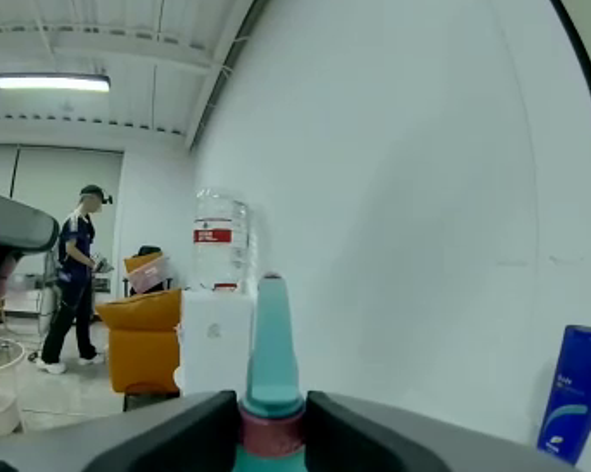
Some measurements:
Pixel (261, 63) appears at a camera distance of 1.4 metres.
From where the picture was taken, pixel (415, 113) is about 0.5 metres away.
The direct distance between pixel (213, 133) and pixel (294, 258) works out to 2.2 metres.
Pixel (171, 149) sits 3.6 metres from the camera.
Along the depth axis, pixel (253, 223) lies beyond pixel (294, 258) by 0.4 metres.
